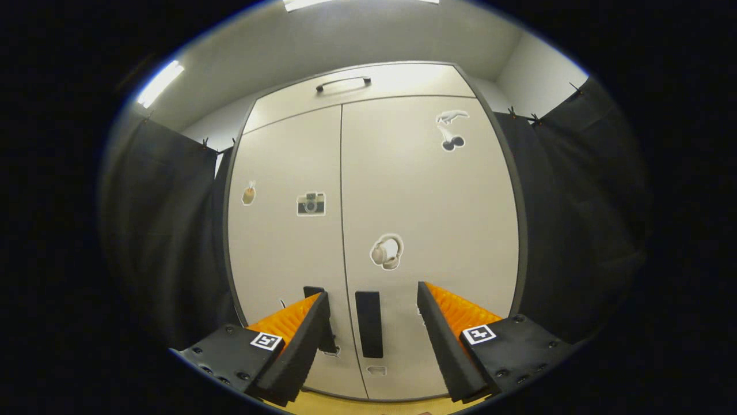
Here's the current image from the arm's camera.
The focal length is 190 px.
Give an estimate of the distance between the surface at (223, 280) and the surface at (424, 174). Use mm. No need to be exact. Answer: Roughly 789 mm.
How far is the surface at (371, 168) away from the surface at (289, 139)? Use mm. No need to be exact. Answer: They're about 179 mm apart.
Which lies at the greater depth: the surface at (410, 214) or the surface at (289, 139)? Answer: That would be the surface at (289, 139).
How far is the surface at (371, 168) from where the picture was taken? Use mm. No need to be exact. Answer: The surface at (371, 168) sits about 264 mm away.
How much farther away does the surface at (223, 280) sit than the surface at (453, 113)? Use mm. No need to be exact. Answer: Just about 251 mm.
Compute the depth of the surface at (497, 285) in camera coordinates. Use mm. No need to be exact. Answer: Maybe 209 mm.
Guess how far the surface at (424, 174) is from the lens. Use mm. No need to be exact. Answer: I'd say 249 mm.
